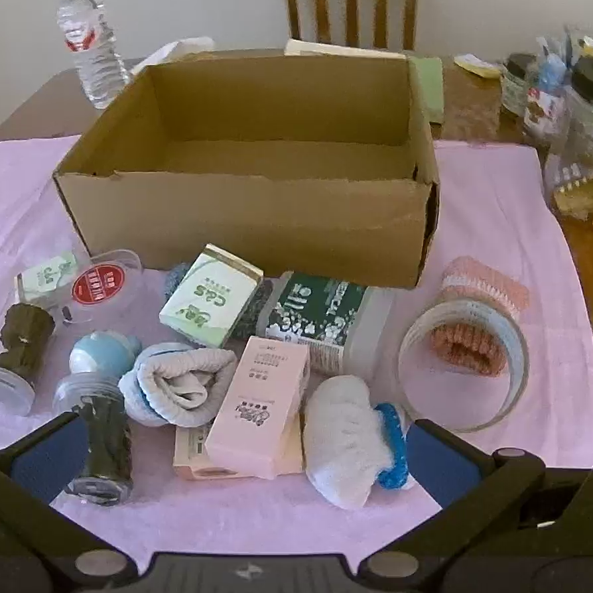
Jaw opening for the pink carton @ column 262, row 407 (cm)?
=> Roughly 4.0 cm
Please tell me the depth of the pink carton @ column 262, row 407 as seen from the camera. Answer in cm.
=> Roughly 27.1 cm
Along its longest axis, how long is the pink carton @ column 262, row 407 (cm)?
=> Roughly 8.3 cm
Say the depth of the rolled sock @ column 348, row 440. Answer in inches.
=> Roughly 10.5 in
